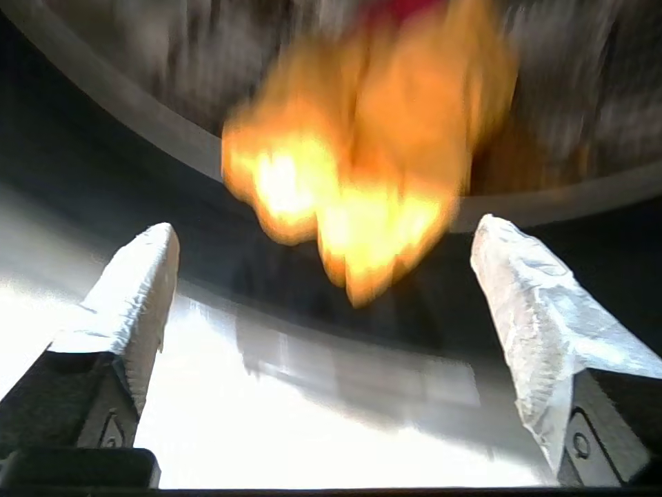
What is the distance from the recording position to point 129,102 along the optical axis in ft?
0.942

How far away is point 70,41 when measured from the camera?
0.266m

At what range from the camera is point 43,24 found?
252mm

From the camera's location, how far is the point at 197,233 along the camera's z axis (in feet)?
0.912

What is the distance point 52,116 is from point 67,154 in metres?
0.024

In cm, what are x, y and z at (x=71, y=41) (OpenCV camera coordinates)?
(-16.5, -13.2, 26.6)

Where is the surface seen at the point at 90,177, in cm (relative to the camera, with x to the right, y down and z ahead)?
(-14.9, -4.4, 26.1)

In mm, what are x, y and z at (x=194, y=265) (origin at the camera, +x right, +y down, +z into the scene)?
(-84, 10, 264)

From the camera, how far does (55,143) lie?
0.825 ft

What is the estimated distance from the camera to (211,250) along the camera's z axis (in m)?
0.275

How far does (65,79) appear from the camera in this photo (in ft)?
0.851

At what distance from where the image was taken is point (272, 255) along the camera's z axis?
11.26 inches

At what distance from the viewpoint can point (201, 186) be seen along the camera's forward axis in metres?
0.298
